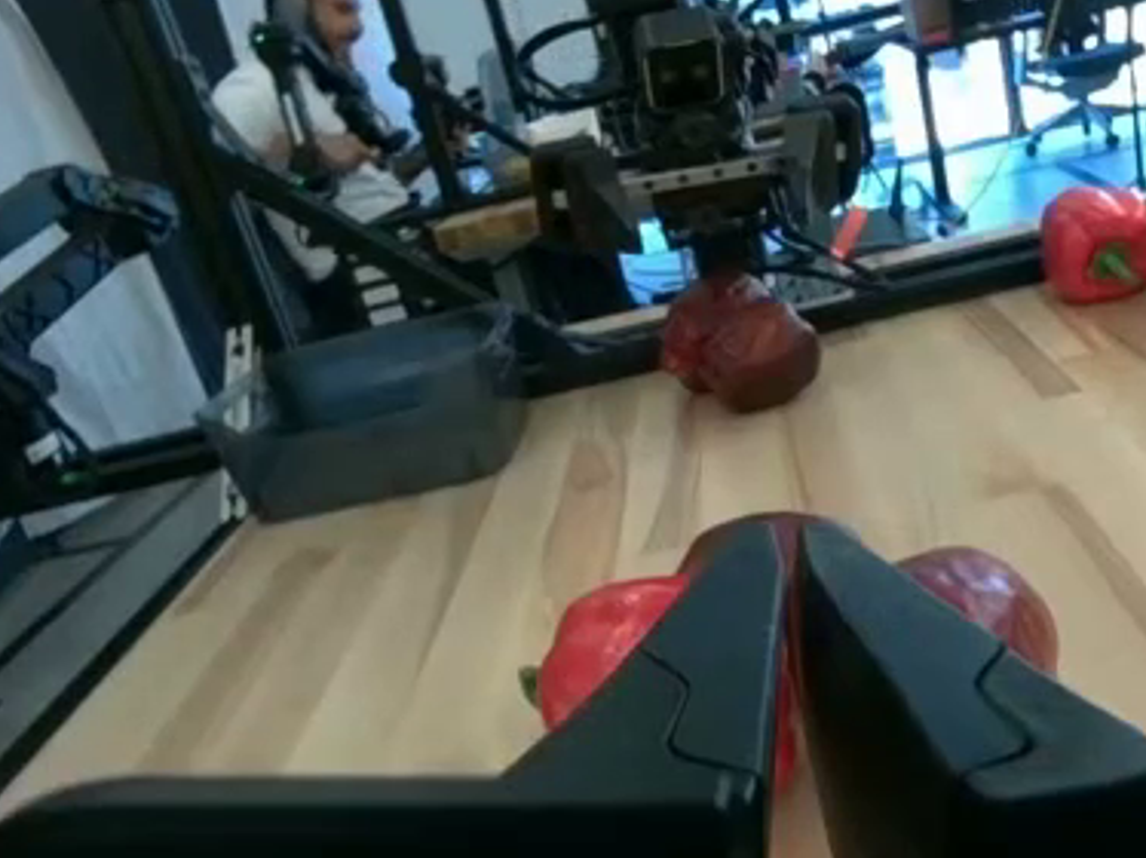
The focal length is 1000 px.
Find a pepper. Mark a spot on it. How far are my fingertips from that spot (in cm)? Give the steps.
Where the fingertips would meet: pixel (805, 582), depth ≈ 10.9 cm
Pepper: pixel (1098, 219), depth ≈ 66.9 cm
Forward = object depth − fingertip depth = 66.9 − 10.9 = 56.0 cm
Right of the fingertips ≈ 25.3 cm
Down from the fingertips ≈ -14.9 cm
Total distance = √(forward² + right² + down²) = √(56.0² + 25.3² + (-14.9)²) = 63.2 cm
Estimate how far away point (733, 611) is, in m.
0.081
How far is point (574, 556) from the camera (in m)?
0.521
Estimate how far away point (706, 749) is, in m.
0.060
